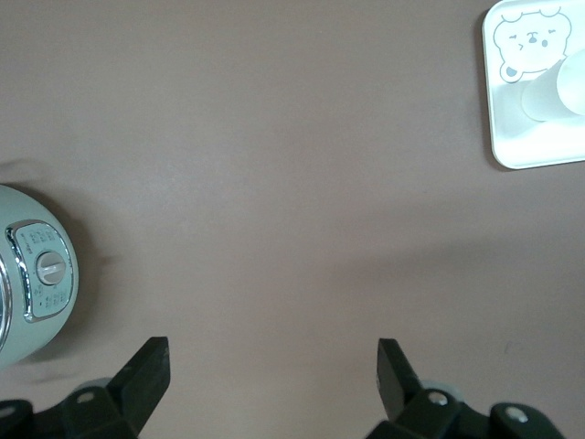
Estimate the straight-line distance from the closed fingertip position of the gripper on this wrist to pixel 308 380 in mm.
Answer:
393

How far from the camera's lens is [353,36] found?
0.48m

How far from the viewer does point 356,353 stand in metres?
0.51

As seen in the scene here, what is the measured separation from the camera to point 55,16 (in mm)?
478

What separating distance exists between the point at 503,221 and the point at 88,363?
2.085 feet

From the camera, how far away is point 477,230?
0.50 m

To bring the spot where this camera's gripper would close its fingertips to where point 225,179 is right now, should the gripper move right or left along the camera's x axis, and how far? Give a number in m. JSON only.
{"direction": "left", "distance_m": 0.087}

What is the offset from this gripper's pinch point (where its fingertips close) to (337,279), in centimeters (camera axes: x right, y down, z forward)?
(7.1, 1.7, 34.1)

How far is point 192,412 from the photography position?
525 millimetres

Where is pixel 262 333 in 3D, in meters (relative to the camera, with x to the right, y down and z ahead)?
(-0.047, 0.159, 0.513)

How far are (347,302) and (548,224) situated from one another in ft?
0.99

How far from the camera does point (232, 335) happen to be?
51.4cm

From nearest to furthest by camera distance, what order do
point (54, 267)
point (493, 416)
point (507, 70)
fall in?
point (493, 416) < point (54, 267) < point (507, 70)

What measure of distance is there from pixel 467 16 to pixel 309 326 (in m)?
0.48

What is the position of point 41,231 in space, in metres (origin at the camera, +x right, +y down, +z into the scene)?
(-0.311, 0.010, 0.430)

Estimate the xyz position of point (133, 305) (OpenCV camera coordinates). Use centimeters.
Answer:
(-23.5, 12.0, 51.2)

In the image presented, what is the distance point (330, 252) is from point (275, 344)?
156mm

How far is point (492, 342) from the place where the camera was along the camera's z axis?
510 mm

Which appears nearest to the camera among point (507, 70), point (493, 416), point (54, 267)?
point (493, 416)

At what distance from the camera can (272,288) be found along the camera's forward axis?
0.51m

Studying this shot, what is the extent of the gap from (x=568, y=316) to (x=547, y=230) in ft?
0.43

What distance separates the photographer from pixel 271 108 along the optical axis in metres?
0.48

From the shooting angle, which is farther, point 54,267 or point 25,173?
point 25,173

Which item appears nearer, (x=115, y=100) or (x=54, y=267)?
(x=54, y=267)

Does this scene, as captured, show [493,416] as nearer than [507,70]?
Yes

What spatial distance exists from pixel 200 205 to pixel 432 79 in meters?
0.36

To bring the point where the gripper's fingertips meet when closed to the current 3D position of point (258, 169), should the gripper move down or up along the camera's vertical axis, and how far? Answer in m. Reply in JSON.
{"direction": "up", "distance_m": 0.137}
